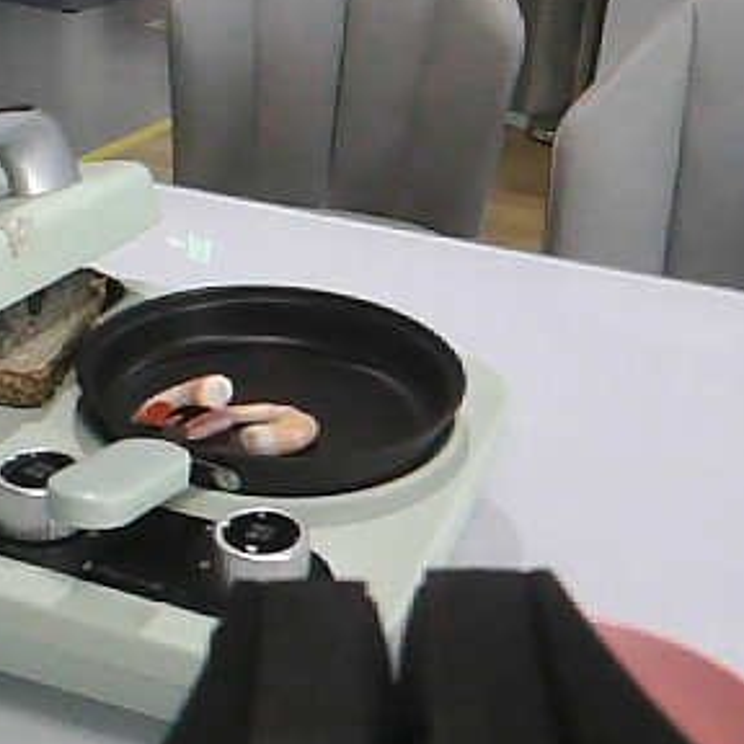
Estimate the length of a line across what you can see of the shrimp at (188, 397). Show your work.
Actual size ≈ 4.1 cm
Edges: (133, 414), (230, 386)
Size in pixels = sqrt((230 - 133)^2 + (414 - 386)^2) = 101 px
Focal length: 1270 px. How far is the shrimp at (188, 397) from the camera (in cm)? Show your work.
Distance from the camera = focal length * actual size / size in pixels = 1270 * 4.1 / 101 = 51.6 cm
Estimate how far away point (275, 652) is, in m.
0.102
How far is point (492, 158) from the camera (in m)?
1.746
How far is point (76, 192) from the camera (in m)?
0.557
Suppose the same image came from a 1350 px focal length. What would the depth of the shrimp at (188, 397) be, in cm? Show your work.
Distance from the camera = focal length * actual size / size in pixels = 1350 * 4.1 / 101 = 54.8 cm
